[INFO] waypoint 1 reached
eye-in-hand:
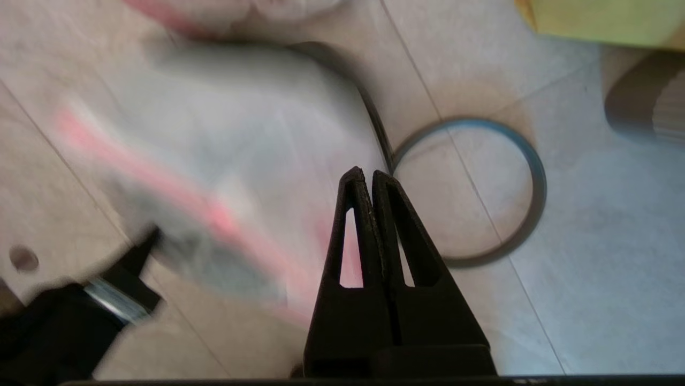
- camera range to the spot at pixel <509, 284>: 59.9 centimetres
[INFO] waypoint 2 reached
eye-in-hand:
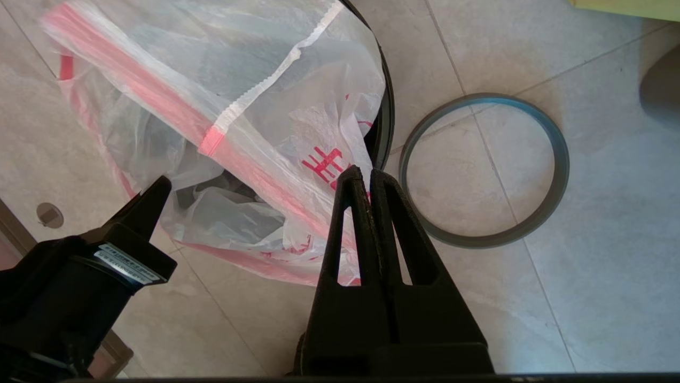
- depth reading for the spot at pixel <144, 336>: 81.1 centimetres
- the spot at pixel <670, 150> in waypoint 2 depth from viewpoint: 49.7 centimetres
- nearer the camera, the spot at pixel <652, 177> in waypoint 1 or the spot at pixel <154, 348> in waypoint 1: The spot at pixel <652, 177> in waypoint 1
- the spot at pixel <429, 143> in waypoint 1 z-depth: 53.8 centimetres
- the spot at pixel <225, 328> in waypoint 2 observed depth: 75.9 centimetres
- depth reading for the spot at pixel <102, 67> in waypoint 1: 56.1 centimetres
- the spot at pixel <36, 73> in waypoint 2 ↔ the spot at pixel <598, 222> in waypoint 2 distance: 99.2 centimetres
